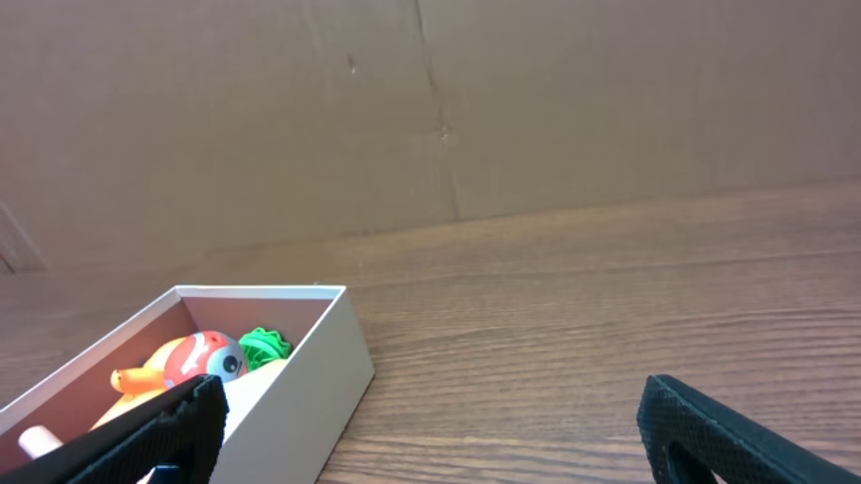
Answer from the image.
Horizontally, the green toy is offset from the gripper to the left.
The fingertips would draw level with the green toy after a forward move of twenty-three centimetres.
